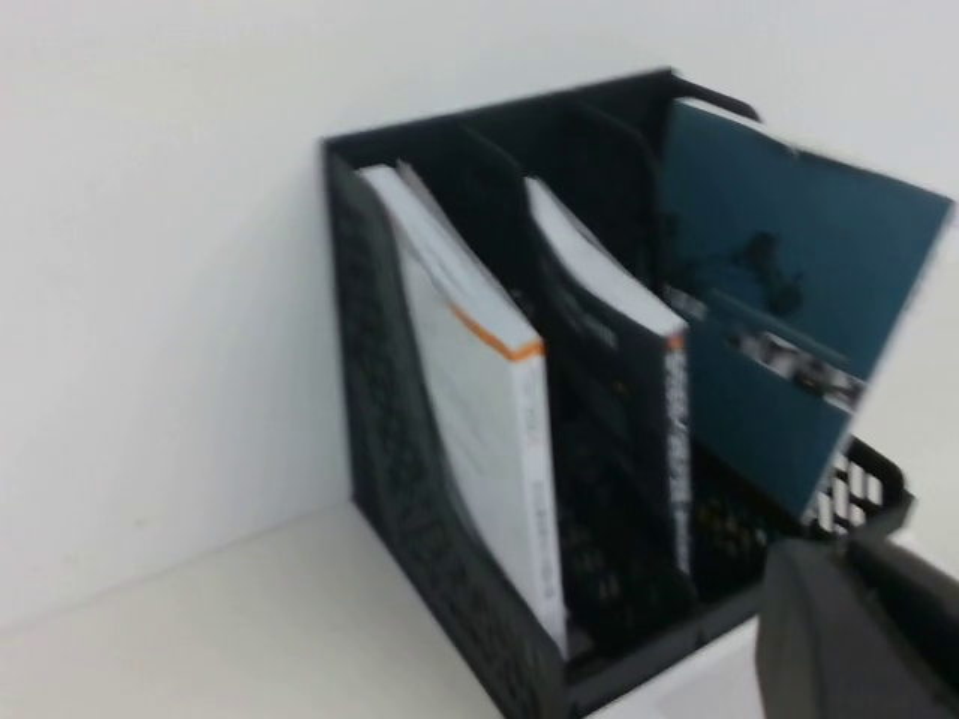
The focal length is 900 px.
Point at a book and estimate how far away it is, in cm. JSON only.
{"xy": [481, 351], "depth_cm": 39.6}
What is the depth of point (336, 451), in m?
0.637
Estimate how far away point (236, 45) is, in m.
0.464
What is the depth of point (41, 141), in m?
0.437
